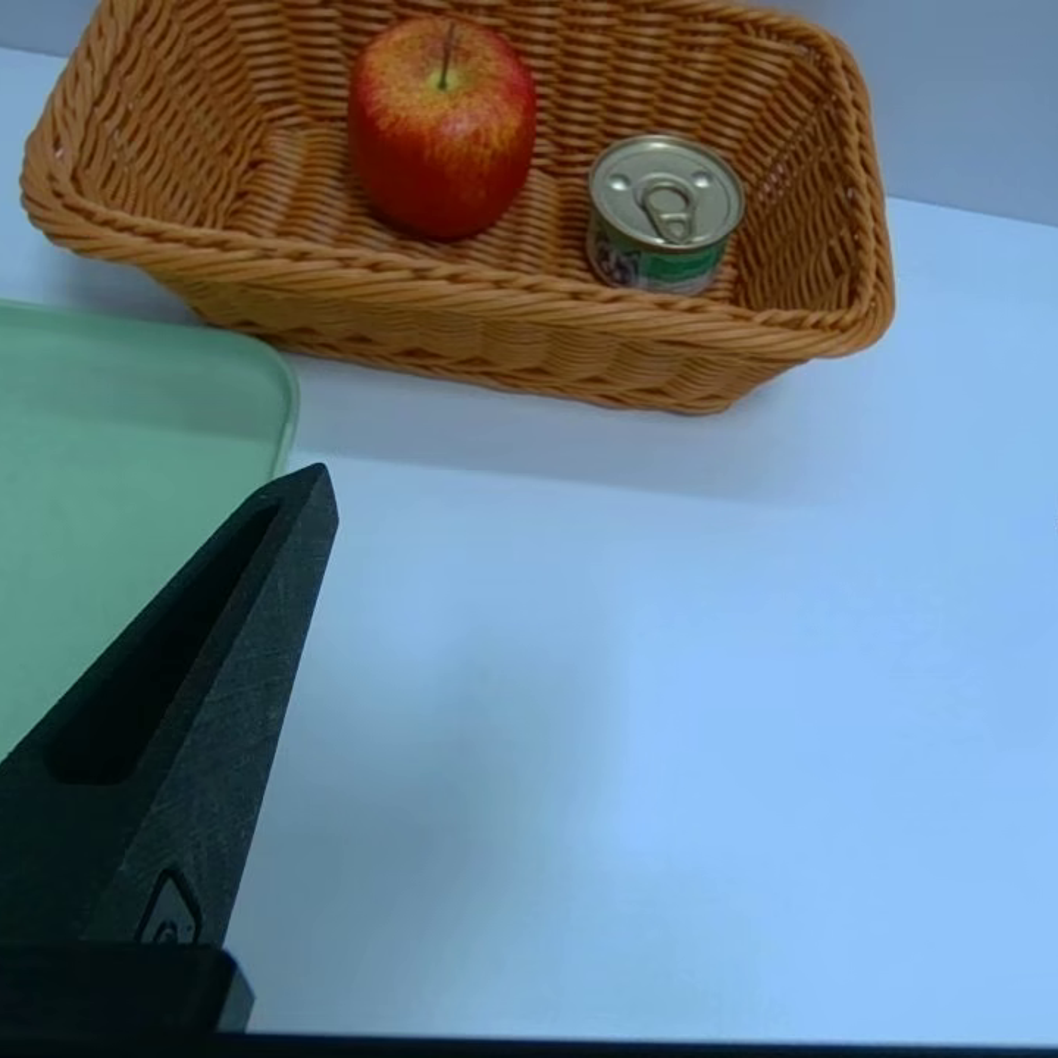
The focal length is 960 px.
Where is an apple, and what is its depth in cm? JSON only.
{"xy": [440, 93], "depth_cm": 36.7}
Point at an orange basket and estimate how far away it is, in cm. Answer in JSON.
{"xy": [185, 181], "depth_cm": 38.0}
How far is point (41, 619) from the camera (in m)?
0.32
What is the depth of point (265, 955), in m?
0.28
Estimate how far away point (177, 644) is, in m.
0.09
